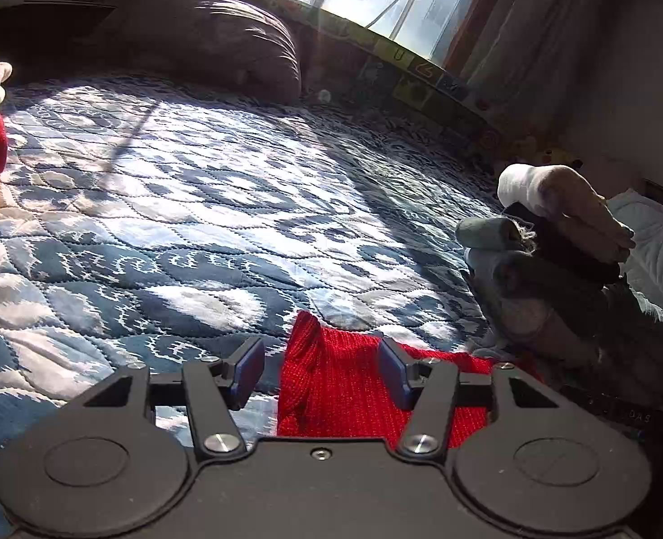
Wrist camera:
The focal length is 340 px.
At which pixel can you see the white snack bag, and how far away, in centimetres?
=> I can't see the white snack bag here.
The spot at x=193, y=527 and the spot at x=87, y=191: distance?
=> Approx. 31.9 centimeters
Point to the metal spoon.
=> The camera can't see the metal spoon from here.
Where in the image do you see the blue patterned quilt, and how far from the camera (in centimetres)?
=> x=194, y=211, 30.3 centimeters
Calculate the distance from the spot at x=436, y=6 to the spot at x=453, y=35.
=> Approx. 17.8 centimeters
